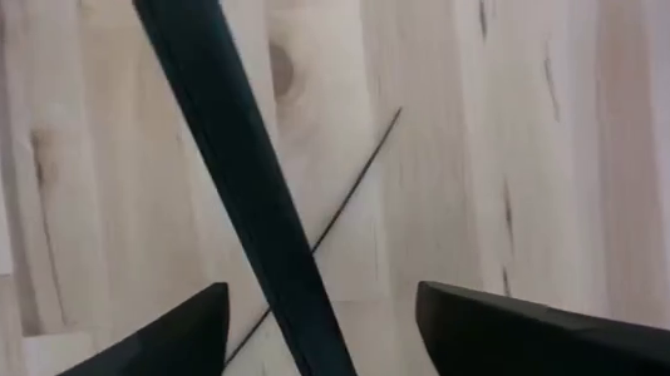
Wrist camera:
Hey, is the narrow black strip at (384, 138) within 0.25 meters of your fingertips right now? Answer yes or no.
yes
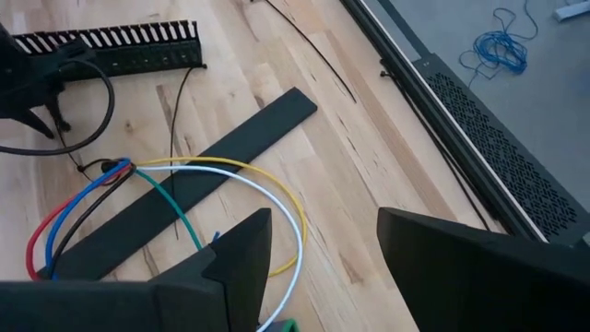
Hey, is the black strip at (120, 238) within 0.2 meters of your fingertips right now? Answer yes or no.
no
